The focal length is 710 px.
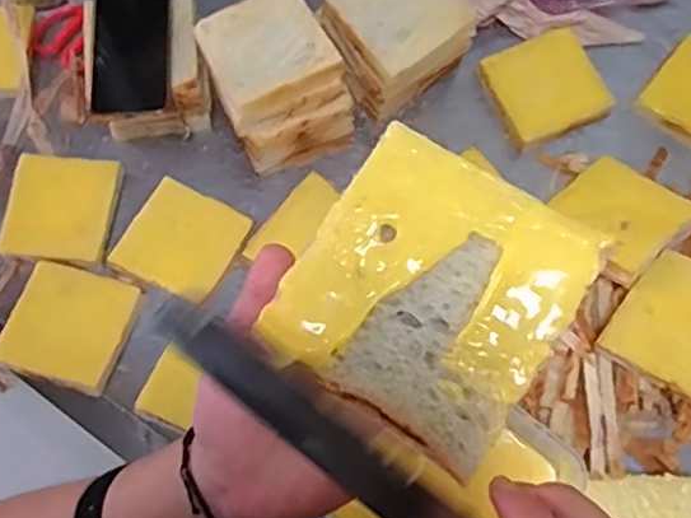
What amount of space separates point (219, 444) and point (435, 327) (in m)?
0.109

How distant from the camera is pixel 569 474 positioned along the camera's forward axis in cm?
58.9

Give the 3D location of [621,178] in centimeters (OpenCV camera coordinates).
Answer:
(26.5, -7.7, 70.3)

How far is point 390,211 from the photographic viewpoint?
296 mm

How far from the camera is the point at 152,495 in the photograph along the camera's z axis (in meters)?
0.339

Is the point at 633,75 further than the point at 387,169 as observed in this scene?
Yes

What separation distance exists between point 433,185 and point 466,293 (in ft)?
0.153

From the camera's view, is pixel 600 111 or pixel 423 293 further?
pixel 600 111

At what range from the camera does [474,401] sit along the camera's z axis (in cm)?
28.1

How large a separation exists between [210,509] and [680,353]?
0.474 metres

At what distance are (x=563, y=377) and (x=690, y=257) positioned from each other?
16.7 cm

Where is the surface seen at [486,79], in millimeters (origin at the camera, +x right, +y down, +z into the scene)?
(149, -190, 766)

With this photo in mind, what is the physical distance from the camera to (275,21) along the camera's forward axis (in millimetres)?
673

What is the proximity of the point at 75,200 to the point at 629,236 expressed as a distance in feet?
1.743

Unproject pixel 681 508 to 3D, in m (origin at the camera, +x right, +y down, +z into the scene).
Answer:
(0.284, 0.212, 0.623)

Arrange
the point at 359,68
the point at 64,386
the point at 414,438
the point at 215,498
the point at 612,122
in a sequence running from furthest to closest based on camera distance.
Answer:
the point at 612,122 → the point at 359,68 → the point at 64,386 → the point at 215,498 → the point at 414,438

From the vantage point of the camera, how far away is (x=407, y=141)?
30.0cm

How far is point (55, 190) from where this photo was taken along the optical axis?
0.702 m

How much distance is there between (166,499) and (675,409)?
50.8 centimetres

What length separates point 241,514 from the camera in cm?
31.1

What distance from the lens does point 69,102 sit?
2.443 feet

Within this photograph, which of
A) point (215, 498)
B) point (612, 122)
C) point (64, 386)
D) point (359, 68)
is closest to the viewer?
point (215, 498)

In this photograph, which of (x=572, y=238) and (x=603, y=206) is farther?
(x=603, y=206)
